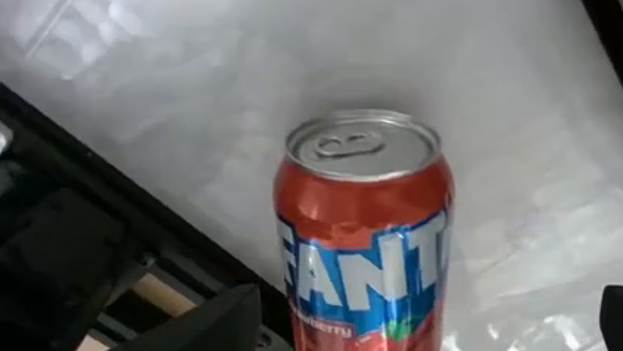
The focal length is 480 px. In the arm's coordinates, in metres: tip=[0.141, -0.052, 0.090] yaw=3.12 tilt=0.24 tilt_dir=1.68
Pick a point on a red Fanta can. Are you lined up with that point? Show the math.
Red Fanta can: pixel (364, 270)
Spot straight below the gripper: (414, 220)
Gap right in the image: about -0.015 m
Gap up in the image: about -0.015 m
Image right, in the arm's axes = (cos(yaw), sin(yaw)) = (cos(3.12), sin(3.12)) = (-1.000, 0.022)
Image up, in the arm's axes = (-sin(yaw), cos(yaw)) = (-0.022, -1.000)
Move = gap right * image right + gap up * image up = -0.015 * (-1.000, 0.022) + (-0.015) * (-0.022, -1.000) = (0.015, 0.015) m
New position = tip + move = (0.141, -0.052) + (0.015, 0.015) = (0.156, -0.037) m
Distance to move = sqrt(0.015^2 + 0.015^2) = 0.021 m
Lined up (within 0.02 m)? 0.021 >= 0.02, so no
